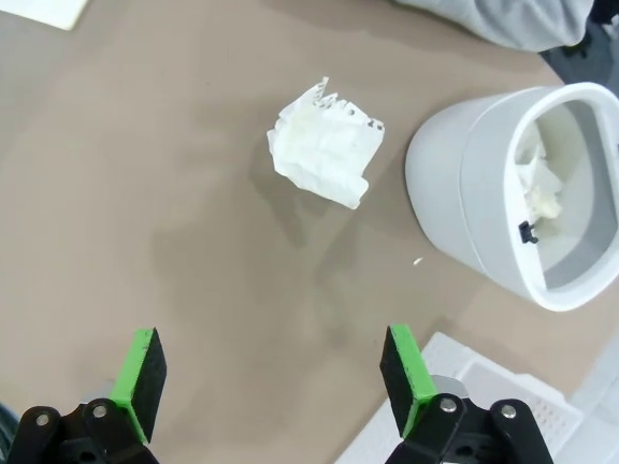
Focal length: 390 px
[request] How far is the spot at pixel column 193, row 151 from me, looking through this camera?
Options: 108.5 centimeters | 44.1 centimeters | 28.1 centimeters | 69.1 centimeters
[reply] 28.1 centimeters
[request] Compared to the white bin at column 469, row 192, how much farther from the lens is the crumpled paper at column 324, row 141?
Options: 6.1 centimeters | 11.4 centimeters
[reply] 6.1 centimeters
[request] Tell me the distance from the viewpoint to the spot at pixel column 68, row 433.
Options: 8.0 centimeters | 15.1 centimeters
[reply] 8.0 centimeters
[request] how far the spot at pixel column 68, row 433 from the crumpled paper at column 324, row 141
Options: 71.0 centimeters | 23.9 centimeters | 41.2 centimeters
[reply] 23.9 centimeters
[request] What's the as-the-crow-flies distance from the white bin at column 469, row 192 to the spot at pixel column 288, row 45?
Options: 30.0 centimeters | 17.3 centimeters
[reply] 17.3 centimeters
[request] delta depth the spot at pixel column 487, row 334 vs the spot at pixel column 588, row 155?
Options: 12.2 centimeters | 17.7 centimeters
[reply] 12.2 centimeters
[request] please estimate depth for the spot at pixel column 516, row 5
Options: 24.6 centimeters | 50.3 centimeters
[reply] 24.6 centimeters
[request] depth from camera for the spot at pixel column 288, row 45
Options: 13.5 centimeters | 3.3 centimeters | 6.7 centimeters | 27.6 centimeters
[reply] 27.6 centimeters
